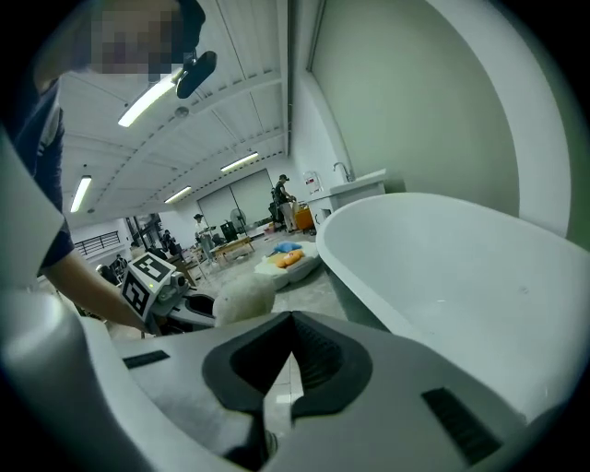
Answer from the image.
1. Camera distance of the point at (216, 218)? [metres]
4.67
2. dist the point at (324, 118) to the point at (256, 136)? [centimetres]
258
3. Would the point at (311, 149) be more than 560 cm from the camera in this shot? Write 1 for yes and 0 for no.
0
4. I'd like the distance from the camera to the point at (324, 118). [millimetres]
1376
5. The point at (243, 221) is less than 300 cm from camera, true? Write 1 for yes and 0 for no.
0
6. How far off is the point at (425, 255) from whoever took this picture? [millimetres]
520
